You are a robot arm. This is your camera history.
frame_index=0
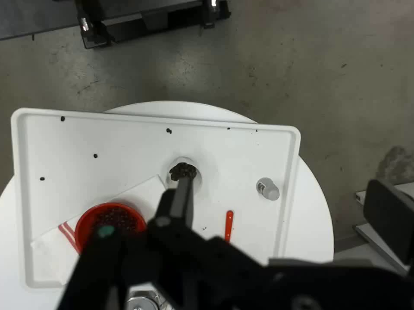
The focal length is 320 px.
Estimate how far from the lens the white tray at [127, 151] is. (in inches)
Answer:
29.2 inches or so.
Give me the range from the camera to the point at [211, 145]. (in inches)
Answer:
That's 30.0 inches.
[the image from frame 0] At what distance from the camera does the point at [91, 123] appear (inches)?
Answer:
I'd estimate 28.2 inches.
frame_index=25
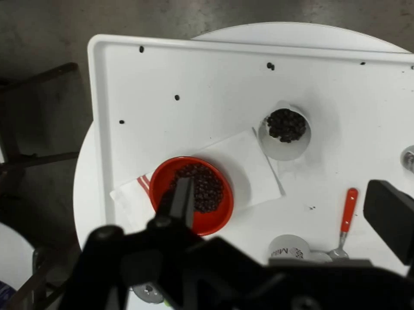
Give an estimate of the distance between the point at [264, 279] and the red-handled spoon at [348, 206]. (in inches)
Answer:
approx 21.3 inches
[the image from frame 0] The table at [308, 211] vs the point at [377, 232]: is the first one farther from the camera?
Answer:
Yep.
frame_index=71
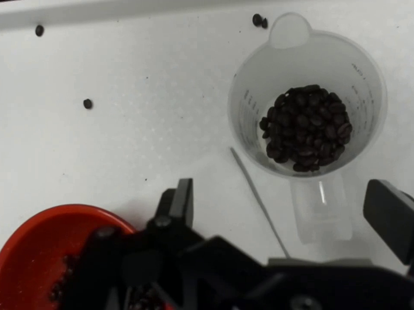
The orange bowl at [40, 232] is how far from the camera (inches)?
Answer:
Roughly 10.1 inches.
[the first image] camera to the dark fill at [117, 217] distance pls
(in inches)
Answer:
Around 29.8 inches.
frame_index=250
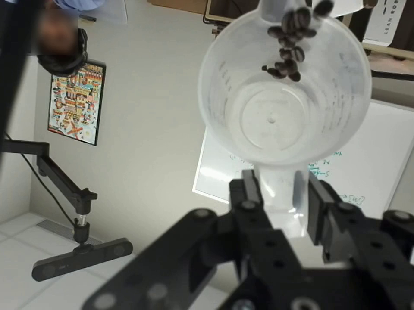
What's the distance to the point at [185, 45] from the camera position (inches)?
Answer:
I'd estimate 92.7 inches.
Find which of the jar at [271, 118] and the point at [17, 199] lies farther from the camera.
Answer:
The point at [17, 199] is deeper.
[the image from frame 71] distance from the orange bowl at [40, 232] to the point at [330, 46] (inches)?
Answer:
About 9.9 inches.
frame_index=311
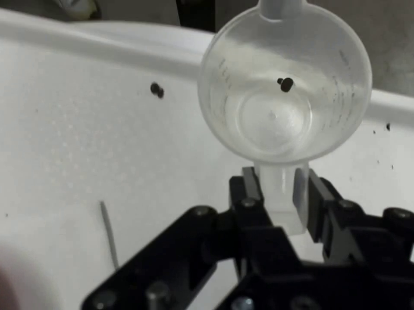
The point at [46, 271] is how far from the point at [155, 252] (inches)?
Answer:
My estimate is 8.6 inches.
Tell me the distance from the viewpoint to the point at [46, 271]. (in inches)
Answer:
10.6 inches from the camera.
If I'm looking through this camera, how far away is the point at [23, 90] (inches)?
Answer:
It's 11.9 inches away.
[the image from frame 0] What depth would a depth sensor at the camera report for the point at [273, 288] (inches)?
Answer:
The point at [273, 288] sits about 3.1 inches away.
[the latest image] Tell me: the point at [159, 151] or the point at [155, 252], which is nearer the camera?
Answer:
The point at [155, 252] is the nearer one.
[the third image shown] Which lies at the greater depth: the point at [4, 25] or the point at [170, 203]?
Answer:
The point at [4, 25] is more distant.
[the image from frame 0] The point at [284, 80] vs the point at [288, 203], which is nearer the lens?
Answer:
Going with the point at [288, 203].
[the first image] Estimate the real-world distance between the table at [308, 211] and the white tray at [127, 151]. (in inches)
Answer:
Approximately 19.4 inches.
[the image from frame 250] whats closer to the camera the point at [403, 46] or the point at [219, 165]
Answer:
The point at [403, 46] is the nearer one.
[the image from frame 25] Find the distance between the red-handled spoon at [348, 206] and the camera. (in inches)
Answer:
That's 22.2 inches.
